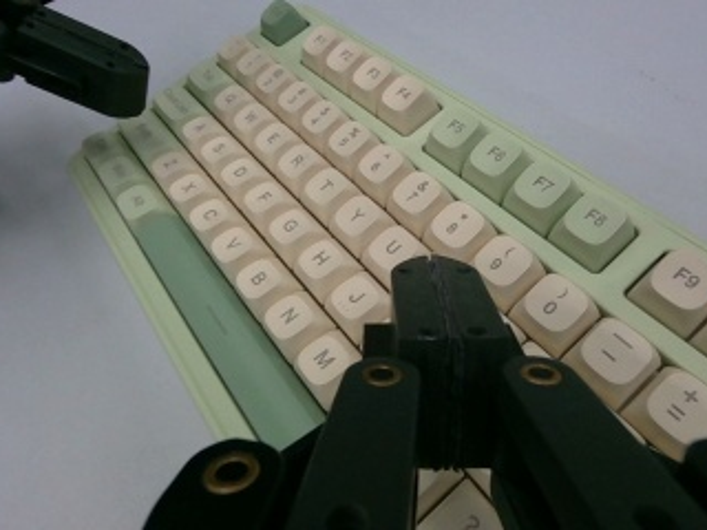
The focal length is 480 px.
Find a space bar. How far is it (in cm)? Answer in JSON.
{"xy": [279, 407], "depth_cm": 13.3}
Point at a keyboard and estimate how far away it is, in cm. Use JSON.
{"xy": [305, 168], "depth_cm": 17.8}
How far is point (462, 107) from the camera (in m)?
0.174
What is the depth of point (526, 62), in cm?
23.7
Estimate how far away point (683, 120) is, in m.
0.199
